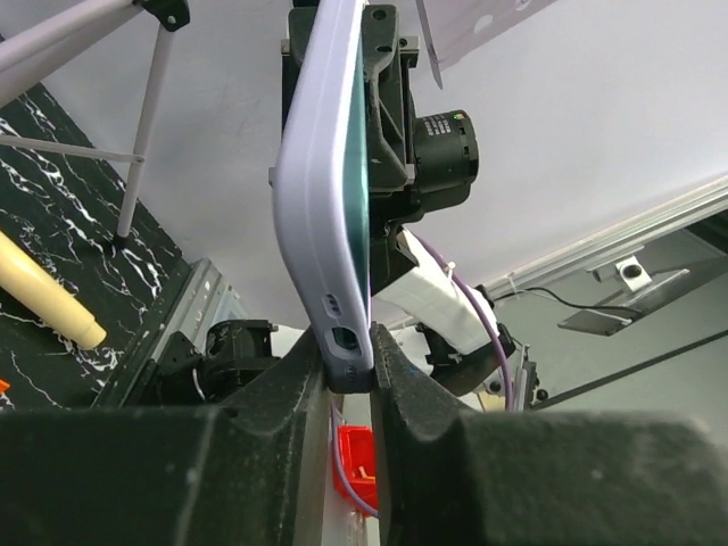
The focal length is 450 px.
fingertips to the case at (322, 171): 83 mm
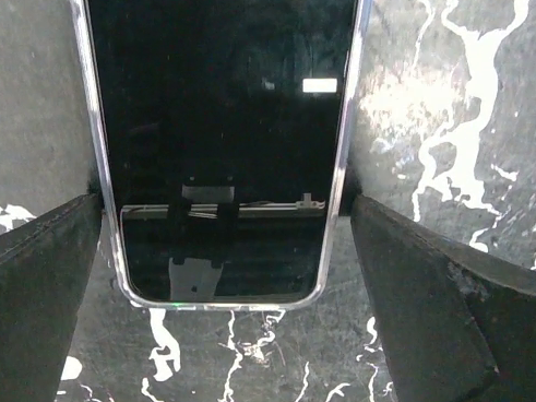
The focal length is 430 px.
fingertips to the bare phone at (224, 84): 45 mm
